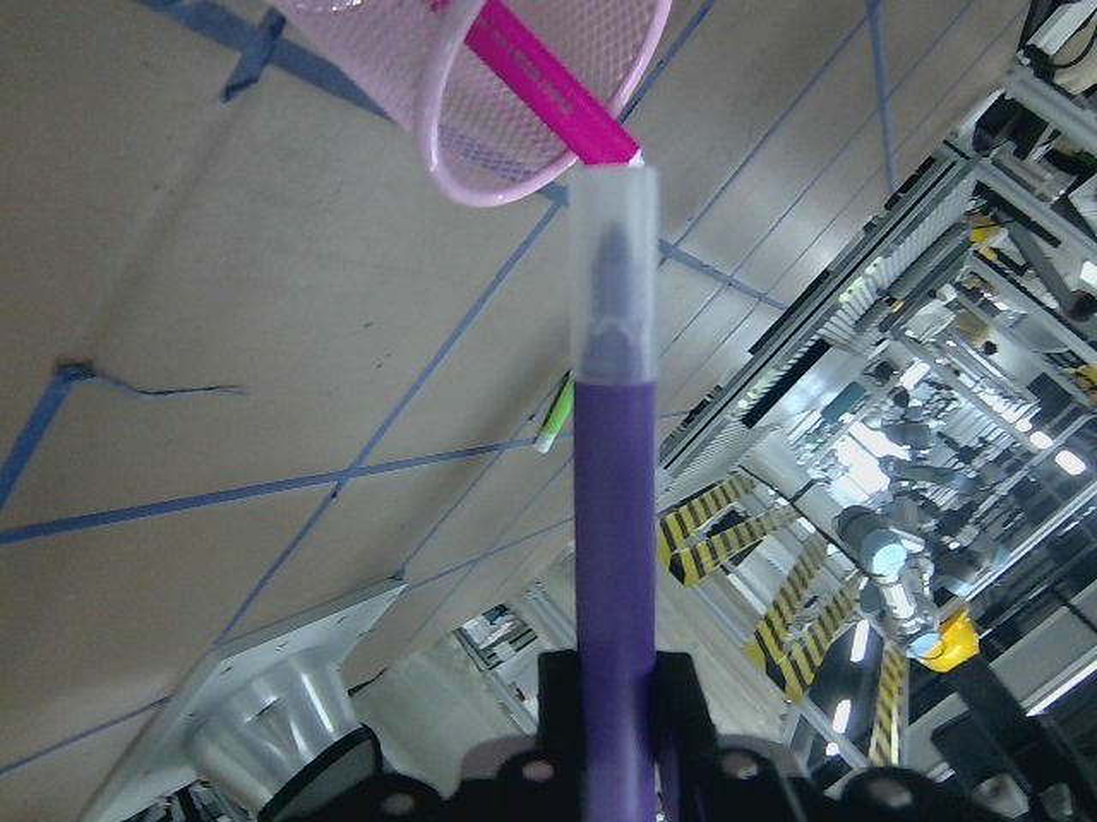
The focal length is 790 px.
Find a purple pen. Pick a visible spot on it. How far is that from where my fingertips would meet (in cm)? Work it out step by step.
Where the fingertips would meet: pixel (614, 699), depth ≈ 16.0 cm
Purple pen: pixel (614, 197), depth ≈ 12.9 cm
Ahead = object depth - fingertip depth = 12.9 - 16.0 = -3.1 cm
Right of the fingertips ≈ -0.2 cm
Down from the fingertips ≈ -9.3 cm
Total distance = √(ahead² + right² + down²) = √((-3.1)² + (-0.2)² + (-9.3)²) = 9.8 cm
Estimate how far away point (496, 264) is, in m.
0.489
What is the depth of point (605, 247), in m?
0.131
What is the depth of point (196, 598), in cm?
52.8
